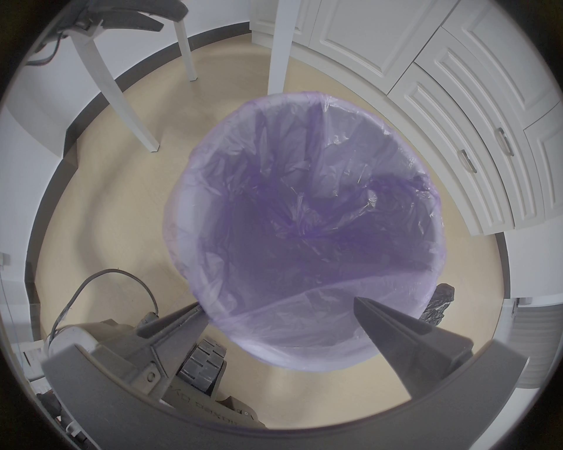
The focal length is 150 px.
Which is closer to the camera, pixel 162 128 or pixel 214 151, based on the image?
pixel 214 151

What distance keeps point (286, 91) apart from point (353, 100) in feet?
0.912

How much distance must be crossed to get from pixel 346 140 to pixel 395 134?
0.178 feet

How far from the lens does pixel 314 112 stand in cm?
12.4

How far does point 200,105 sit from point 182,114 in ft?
0.212

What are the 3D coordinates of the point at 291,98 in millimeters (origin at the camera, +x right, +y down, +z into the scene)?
(9, -112, 110)

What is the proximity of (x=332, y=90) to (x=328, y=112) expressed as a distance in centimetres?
57.2

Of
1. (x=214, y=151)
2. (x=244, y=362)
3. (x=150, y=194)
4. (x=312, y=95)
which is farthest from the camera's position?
(x=150, y=194)

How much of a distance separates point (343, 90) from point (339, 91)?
0.106ft

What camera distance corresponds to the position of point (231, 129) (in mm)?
95

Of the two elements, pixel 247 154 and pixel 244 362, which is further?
pixel 244 362

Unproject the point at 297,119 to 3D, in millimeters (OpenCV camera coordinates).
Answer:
(16, -101, 126)

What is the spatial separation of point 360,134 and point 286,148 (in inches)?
3.24

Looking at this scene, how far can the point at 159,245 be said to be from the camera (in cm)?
28.9

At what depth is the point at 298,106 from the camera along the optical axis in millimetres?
116

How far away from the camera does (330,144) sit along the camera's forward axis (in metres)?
0.154

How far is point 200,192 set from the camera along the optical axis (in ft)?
0.284

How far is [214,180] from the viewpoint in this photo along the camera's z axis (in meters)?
0.099

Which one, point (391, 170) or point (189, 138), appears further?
point (189, 138)

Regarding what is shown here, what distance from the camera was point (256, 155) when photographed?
5.31 inches

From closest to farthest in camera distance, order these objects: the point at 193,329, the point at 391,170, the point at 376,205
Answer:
the point at 193,329 → the point at 391,170 → the point at 376,205

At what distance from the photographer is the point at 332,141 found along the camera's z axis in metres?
0.151

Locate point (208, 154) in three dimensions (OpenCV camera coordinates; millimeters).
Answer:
(-48, -47, 89)
